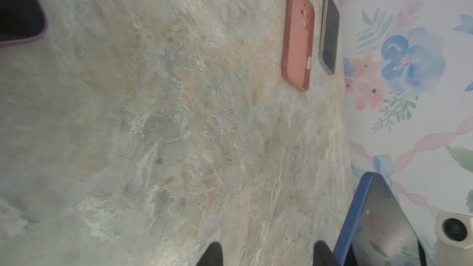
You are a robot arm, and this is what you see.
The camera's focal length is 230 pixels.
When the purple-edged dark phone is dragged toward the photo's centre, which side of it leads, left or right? right
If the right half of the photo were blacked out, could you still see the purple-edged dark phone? yes
